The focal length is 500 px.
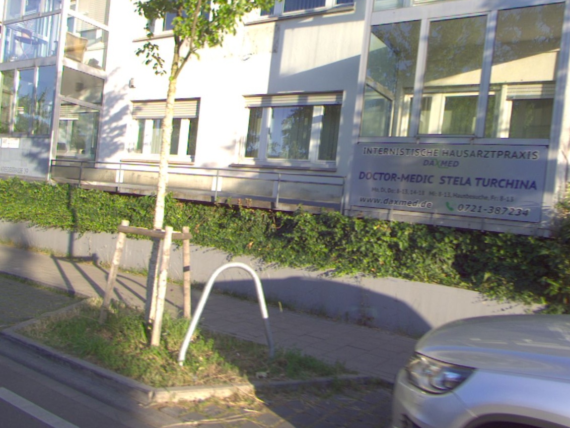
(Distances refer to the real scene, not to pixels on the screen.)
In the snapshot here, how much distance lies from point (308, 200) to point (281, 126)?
3245mm

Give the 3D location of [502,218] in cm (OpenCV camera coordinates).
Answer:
(290, 5, 650)

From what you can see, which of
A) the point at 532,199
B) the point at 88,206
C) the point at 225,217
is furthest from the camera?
the point at 88,206

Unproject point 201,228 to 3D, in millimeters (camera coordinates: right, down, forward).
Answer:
(-1544, 264, 9375)

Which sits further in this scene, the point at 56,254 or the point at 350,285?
the point at 56,254

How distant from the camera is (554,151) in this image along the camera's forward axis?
20.5 ft

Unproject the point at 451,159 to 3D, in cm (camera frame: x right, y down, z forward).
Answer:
(235, -74, 692)

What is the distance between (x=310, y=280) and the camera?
749cm

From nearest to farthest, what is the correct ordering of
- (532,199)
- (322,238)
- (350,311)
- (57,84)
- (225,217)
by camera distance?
(532,199)
(350,311)
(322,238)
(225,217)
(57,84)

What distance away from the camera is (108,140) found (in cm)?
1368

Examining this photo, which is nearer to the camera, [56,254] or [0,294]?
[0,294]

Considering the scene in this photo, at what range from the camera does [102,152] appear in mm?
13758

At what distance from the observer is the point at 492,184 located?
6.57m

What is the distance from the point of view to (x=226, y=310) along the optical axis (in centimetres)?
712

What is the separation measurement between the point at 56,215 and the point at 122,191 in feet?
5.17

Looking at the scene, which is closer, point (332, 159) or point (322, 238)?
point (322, 238)

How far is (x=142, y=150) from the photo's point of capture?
537 inches

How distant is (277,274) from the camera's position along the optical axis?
788 centimetres

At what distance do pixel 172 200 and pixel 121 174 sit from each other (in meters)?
3.65

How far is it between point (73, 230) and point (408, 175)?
7208 mm

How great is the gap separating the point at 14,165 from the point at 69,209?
10.1ft

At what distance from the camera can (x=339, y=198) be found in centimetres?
795

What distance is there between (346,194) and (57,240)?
6.52m
